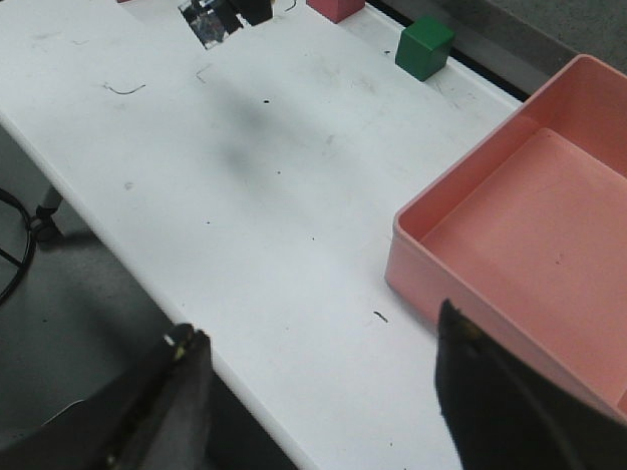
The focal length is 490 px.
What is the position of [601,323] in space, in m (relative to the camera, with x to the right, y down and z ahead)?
(0.265, 0.081, 0.462)

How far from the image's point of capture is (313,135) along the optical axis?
56.3 centimetres

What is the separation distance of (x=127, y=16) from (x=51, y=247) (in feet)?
2.788

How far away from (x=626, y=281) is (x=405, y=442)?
0.895ft

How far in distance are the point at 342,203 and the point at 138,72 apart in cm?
30.0

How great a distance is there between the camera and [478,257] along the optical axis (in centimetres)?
48.9

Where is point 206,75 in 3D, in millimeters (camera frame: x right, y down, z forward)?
(-131, -195, 599)

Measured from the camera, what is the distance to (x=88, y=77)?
0.582 m

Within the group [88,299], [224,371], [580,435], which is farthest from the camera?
[88,299]

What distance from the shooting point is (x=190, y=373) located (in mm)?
101

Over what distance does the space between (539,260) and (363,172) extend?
0.647 ft

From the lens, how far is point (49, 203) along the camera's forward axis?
4.213ft

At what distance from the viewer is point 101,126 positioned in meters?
0.545

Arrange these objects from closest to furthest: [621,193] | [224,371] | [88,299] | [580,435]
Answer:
[580,435] → [224,371] → [621,193] → [88,299]

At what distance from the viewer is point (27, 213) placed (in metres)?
1.314

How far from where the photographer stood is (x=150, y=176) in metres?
0.516

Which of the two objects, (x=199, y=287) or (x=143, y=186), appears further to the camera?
(x=143, y=186)

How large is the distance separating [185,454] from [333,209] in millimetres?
422

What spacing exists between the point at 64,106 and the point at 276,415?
412mm

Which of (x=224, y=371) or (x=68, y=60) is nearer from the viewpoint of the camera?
(x=224, y=371)

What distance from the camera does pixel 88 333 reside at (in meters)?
1.186

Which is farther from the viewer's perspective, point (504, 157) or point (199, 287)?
point (504, 157)

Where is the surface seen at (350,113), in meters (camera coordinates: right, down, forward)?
(0.044, -0.145, 0.585)
